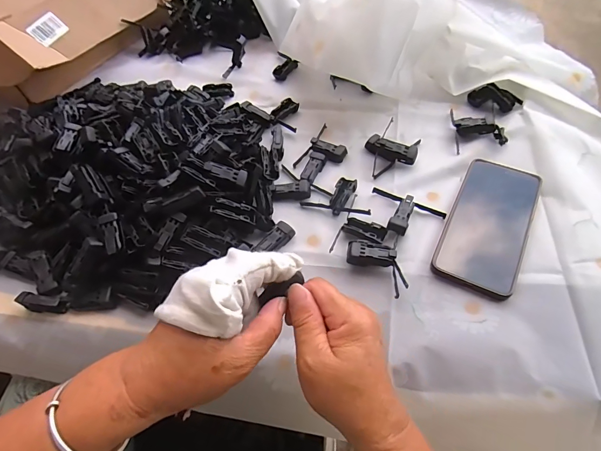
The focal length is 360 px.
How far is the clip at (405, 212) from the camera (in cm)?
39.8
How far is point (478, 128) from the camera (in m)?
0.444
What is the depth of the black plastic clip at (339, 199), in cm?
42.5
